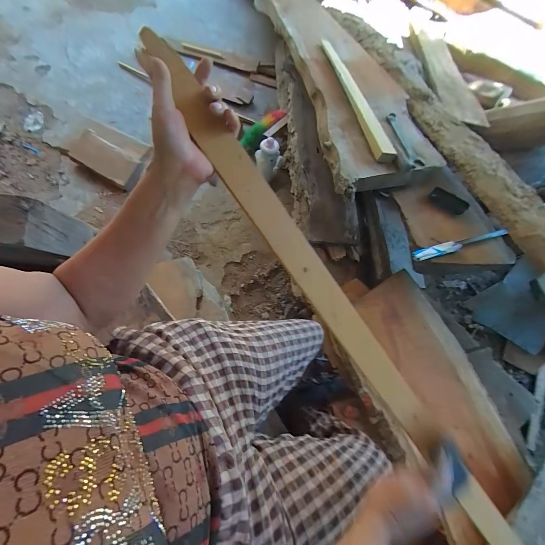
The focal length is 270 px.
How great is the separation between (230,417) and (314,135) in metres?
1.118

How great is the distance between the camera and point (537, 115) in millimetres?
972

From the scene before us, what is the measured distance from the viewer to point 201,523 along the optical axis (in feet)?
0.779

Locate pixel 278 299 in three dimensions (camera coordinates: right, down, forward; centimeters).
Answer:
(2.5, 11.9, 116.8)

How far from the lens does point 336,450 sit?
47.4 centimetres

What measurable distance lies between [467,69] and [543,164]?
786 mm

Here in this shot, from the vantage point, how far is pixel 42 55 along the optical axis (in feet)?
5.328

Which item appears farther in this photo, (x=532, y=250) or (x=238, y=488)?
(x=532, y=250)

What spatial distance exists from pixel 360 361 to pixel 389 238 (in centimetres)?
73.1

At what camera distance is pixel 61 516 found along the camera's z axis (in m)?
0.138

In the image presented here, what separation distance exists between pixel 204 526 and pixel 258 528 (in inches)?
5.24

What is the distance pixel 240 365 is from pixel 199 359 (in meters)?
0.069

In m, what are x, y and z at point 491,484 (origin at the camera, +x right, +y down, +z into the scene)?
(0.535, 0.517, 0.658)

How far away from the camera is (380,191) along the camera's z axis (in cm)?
104.8

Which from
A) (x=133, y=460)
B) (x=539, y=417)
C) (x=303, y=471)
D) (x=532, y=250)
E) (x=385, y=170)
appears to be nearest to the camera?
(x=133, y=460)

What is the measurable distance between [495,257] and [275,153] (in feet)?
3.032

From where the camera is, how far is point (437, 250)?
2.348 ft

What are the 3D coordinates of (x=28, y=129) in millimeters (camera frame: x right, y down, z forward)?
(-1309, -766, 1450)

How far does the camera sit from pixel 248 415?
16.31 inches

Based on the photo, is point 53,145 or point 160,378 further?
point 53,145

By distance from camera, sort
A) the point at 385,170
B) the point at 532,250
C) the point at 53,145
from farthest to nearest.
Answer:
the point at 53,145
the point at 385,170
the point at 532,250

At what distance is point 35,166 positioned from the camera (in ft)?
4.576
